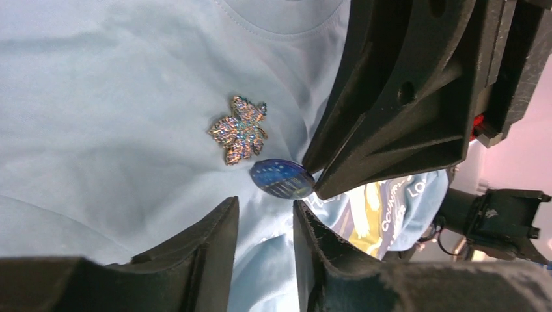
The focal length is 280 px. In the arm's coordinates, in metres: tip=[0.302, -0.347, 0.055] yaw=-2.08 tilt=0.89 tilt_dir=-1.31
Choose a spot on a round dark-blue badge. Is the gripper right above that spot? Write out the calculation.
Round dark-blue badge: pixel (280, 177)
Spot straight below the gripper: (227, 184)
Offset right in the picture ≈ 0.029 m
Offset up in the picture ≈ 0.003 m
Picture right, in the arm's axes = (cos(yaw), sin(yaw)) = (cos(-2.08), sin(-2.08)) = (-0.487, -0.873)
Picture up, in the arm's axes = (-sin(yaw), cos(yaw)) = (0.873, -0.487)
Move = offset right × picture right + offset up × picture up = 0.029 × (-0.487, -0.873) + 0.003 × (0.873, -0.487) = (-0.012, -0.027) m
Goal = tip + move = (0.302, -0.347) + (-0.012, -0.027) = (0.290, -0.374) m
Distance to move = √((-0.012)² + (-0.027)²) = 0.030 m
Lined up (within 0.02 m)? 0.030 ≥ 0.02, so no
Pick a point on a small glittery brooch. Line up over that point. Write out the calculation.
Small glittery brooch: pixel (236, 131)
Spot straight below the gripper: (227, 184)
Offset right in the picture ≈ 0.007 m
Offset up in the picture ≈ 0.033 m
Picture right, in the arm's axes = (cos(yaw), sin(yaw)) = (cos(-2.08), sin(-2.08)) = (-0.487, -0.873)
Picture up, in the arm's axes = (-sin(yaw), cos(yaw)) = (0.873, -0.487)
Move = offset right × picture right + offset up × picture up = 0.007 × (-0.487, -0.873) + 0.033 × (0.873, -0.487) = (0.025, -0.022) m
Goal = tip + move = (0.302, -0.347) + (0.025, -0.022) = (0.327, -0.369) m
Distance to move = √(0.025² + (-0.022)²) = 0.033 m
Already lined up (within 0.02 m)? 0.033 ≥ 0.02, so no
